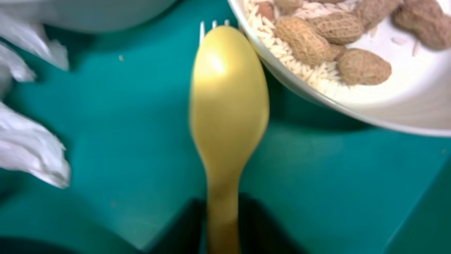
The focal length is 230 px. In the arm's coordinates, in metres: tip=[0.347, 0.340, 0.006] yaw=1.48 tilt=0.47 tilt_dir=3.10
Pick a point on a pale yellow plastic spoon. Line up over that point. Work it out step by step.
Pale yellow plastic spoon: at (229, 104)
Spot straight below the gripper: (222, 209)
Offset right in the picture ≈ 0.002 m
Offset up in the picture ≈ 0.042 m
Picture right, in the arm's axes = (cos(yaw), sin(yaw)) = (cos(1.48), sin(1.48)) = (0.091, 0.996)
Picture up, in the arm's axes = (-sin(yaw), cos(yaw)) = (-0.996, 0.091)
Move = offset right × picture right + offset up × picture up = 0.002 × (0.091, 0.996) + 0.042 × (-0.996, 0.091) = (-0.042, 0.006) m
New position = tip + move = (0.347, 0.340) + (-0.042, 0.006) = (0.305, 0.346) m
Length of the move = √((-0.042)² + 0.006²) = 0.042 m
Lined up before the move (within 0.02 m)? 0.042 ≥ 0.02, so no
